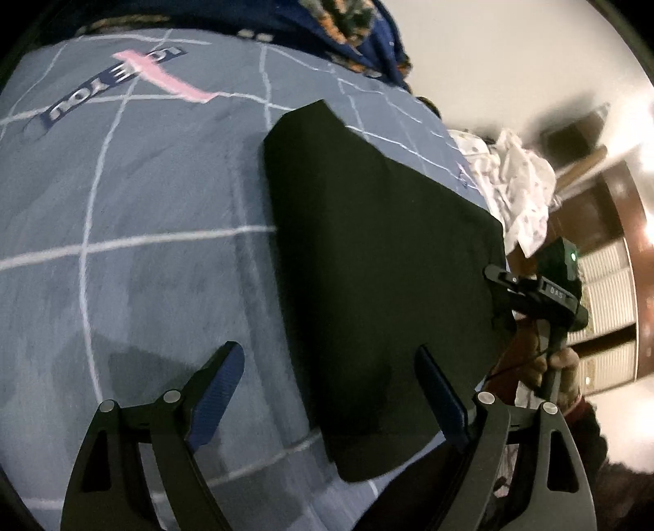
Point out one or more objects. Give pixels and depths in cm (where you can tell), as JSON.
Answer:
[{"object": "black pants", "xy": [380, 262], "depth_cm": 14.0}, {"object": "grey checked bedsheet", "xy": [143, 253], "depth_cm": 9.7}, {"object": "printed label", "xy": [103, 83]}, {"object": "white spotted cloth", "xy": [519, 192], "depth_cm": 76.6}]

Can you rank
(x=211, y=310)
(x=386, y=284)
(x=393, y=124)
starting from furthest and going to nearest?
(x=393, y=124) > (x=386, y=284) > (x=211, y=310)

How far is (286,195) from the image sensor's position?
0.135 meters

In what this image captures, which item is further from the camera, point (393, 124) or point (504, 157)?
point (504, 157)

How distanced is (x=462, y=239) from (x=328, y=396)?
189mm

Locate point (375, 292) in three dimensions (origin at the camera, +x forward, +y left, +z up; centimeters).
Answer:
(13.2, -2.5, -0.8)

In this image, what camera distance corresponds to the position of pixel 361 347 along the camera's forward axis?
0.117 m

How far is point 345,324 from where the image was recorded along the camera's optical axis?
0.117 meters

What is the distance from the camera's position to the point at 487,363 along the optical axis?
202 millimetres

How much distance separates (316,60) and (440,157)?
0.281 meters

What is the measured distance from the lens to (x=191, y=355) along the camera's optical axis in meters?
0.098

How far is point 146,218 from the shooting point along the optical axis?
0.330 feet

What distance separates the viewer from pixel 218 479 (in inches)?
3.20

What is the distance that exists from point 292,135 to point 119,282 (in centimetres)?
12.6

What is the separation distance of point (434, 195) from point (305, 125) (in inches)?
4.87

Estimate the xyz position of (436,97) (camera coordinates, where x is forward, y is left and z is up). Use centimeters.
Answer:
(60.8, -35.1, 58.4)

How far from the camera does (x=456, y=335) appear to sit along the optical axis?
17.9 centimetres

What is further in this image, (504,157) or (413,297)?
(504,157)
